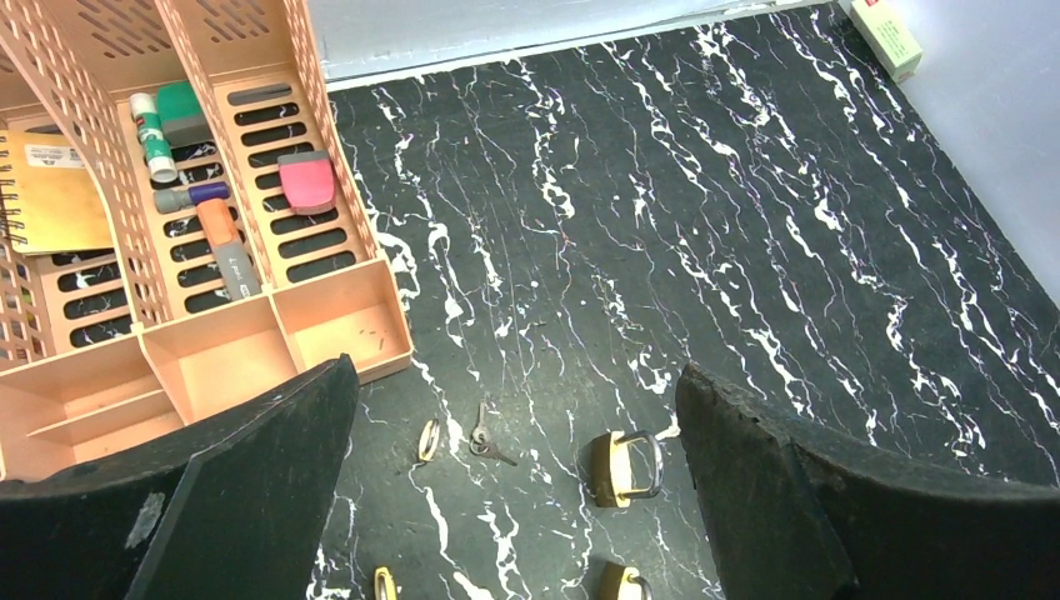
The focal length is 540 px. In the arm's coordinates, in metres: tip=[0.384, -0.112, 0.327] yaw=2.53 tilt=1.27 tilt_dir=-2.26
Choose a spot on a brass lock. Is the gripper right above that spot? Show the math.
Brass lock: pixel (384, 575)
Spot straight below the gripper: (430, 470)
Gap right in the image ~ -0.029 m
Gap up in the image ~ -0.073 m
Image right, in the arm's axes = (cos(yaw), sin(yaw)) = (cos(2.53), sin(2.53)) = (-0.819, 0.574)
Image up, in the arm's axes = (-sin(yaw), cos(yaw)) = (-0.574, -0.819)
Move = gap right * image right + gap up * image up = -0.029 * (-0.819, 0.574) + (-0.073) * (-0.574, -0.819) = (0.066, 0.043) m
Target = tip + move = (0.384, -0.112) + (0.066, 0.043) = (0.450, -0.069) m
Distance to move = sqrt(0.066**2 + 0.043**2) = 0.079 m
Lined up (within 0.02 m)? 0.079 >= 0.02, so no
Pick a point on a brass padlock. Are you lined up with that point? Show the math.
Brass padlock: pixel (613, 468)
Spot straight below the gripper: (430, 470)
Gap right in the image ~ 0.136 m
Gap up in the image ~ 0.000 m
Image right, in the arm's axes = (cos(yaw), sin(yaw)) = (cos(2.53), sin(2.53)) = (-0.819, 0.574)
Image up, in the arm's axes = (-sin(yaw), cos(yaw)) = (-0.574, -0.819)
Move = gap right * image right + gap up * image up = 0.136 * (-0.819, 0.574) + 0.000 * (-0.574, -0.819) = (-0.111, 0.078) m
Target = tip + move = (0.384, -0.112) + (-0.111, 0.078) = (0.273, -0.034) m
Distance to move = sqrt((-0.111)**2 + 0.078**2) = 0.136 m
Lined up (within 0.02 m)? 0.136 >= 0.02, so no
